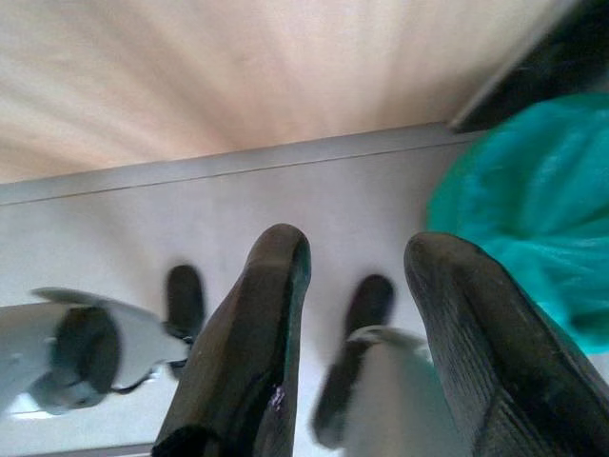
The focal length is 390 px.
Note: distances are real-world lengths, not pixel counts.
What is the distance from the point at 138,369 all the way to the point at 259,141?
37.1cm

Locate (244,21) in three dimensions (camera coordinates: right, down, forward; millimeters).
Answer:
(-42, -142, 271)

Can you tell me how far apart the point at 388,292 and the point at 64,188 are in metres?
0.592

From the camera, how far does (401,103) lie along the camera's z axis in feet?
1.587

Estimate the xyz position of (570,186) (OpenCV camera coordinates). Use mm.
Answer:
(242, -32, 345)

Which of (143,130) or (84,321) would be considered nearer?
(84,321)

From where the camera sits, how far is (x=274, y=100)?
435 mm

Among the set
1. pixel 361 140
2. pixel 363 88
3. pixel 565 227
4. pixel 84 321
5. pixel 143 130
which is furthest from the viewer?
pixel 361 140

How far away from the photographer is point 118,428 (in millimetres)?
646

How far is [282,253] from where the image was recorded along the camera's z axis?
80 millimetres

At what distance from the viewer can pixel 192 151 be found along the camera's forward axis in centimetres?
63.7

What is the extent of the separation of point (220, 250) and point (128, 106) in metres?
0.300

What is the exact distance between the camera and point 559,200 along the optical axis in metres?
0.348

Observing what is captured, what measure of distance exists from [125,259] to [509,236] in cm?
59.4

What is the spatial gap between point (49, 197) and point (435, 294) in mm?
774

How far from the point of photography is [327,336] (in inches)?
24.65

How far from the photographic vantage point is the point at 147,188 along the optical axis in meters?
0.666

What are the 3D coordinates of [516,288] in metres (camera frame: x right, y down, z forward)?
(0.037, 0.012, 0.066)

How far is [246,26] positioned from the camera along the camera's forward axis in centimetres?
27.8

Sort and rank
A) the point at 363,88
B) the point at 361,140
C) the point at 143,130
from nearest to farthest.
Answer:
1. the point at 363,88
2. the point at 143,130
3. the point at 361,140

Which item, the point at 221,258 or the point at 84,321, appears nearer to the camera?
the point at 84,321

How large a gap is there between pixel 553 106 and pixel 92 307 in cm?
44.7

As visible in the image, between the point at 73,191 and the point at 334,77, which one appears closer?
the point at 334,77
